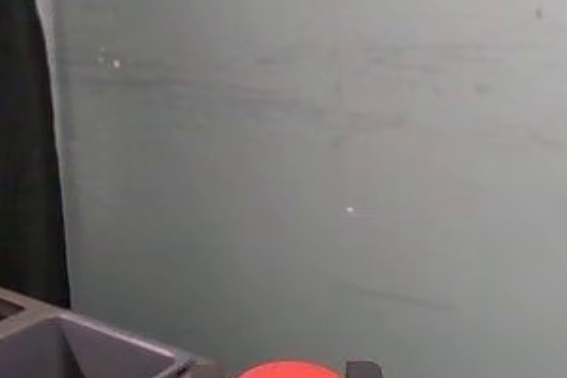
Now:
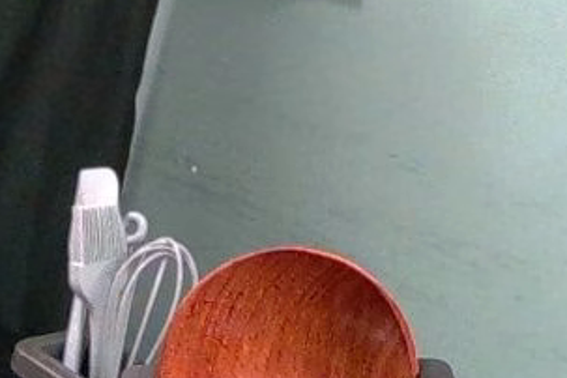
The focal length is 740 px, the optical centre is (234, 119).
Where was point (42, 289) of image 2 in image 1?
[2, 235]
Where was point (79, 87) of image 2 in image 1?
out of view
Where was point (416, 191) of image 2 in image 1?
[341, 7]
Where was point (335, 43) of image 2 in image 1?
out of view
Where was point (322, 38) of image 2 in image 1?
out of view
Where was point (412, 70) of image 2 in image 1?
out of view
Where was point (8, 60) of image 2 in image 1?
out of view
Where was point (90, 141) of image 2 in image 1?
out of view
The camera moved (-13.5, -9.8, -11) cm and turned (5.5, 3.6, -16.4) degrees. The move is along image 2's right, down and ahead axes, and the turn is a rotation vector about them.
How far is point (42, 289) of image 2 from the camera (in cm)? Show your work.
In image 1: (2, 235)
Lens distortion: small
With the camera's turn undone = (2, 235) rotated by (-5.5, -3.6, 16.4) degrees = (-89, 231)
Shift in x = -89 - 42 = -131 px
Pixels from centre = -89 - 234 = -323 px
Depth = (focal length · move right - pixels from centre · move ahead) / shift = (740 · (-13.5) - (-323) · (-11)) / (-131) = (-9990 - 3553) / (-131) = -13543 / (-131) = 103.4 cm
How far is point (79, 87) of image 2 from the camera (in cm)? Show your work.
In image 1: out of view, so can't triangulate
Depth ≈ 99.3 cm
